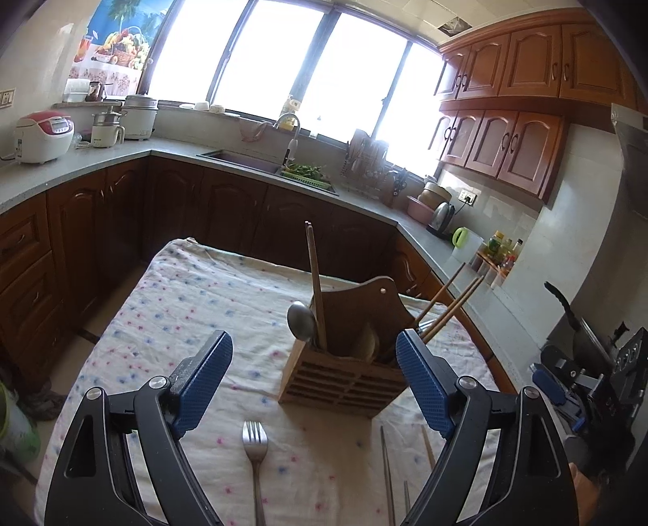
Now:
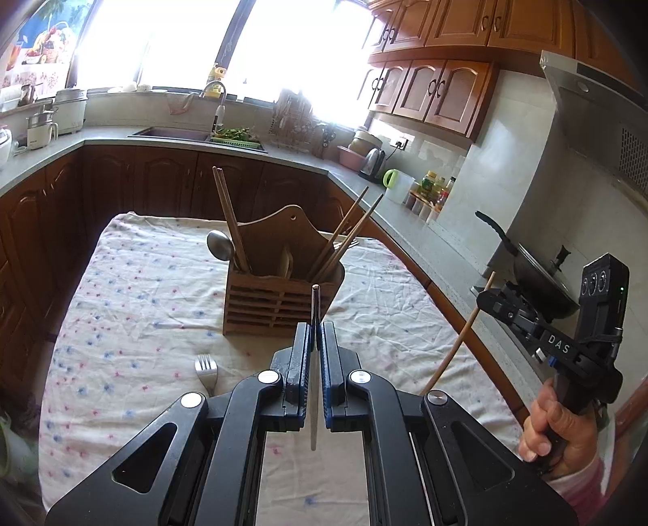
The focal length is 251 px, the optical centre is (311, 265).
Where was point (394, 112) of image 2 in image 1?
[466, 166]
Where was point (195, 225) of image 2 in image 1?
[260, 267]
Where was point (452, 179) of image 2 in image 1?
[520, 241]
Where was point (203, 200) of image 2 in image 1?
[270, 238]
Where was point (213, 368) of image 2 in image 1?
[263, 440]
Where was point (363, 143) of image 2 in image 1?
[433, 196]
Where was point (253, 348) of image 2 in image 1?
[310, 423]
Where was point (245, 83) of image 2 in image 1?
[319, 120]
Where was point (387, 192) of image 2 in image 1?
[454, 251]
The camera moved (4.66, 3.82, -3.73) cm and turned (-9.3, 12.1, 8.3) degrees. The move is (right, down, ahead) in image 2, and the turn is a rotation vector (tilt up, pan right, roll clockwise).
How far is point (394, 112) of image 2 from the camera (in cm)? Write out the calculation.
Match in image 1: (466, 166)
Lens distortion: too large to triangulate
Estimated depth ≈ 121.3 cm
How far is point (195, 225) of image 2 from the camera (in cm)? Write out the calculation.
Match in image 1: (260, 267)
Lens distortion: too large to triangulate
Estimated depth ≈ 53.3 cm
